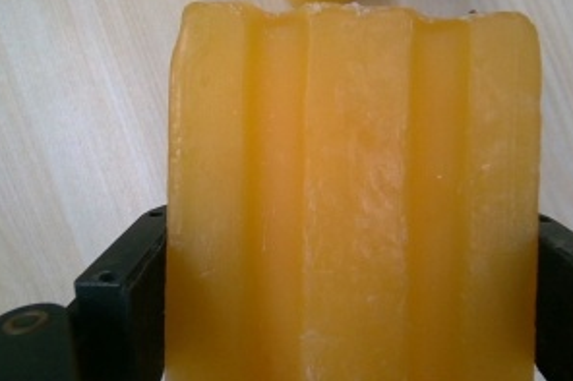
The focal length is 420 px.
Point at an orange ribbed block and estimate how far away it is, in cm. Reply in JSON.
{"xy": [355, 113], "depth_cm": 7.4}
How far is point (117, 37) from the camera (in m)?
0.170
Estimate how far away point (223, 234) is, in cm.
7.5
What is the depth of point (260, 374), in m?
0.076
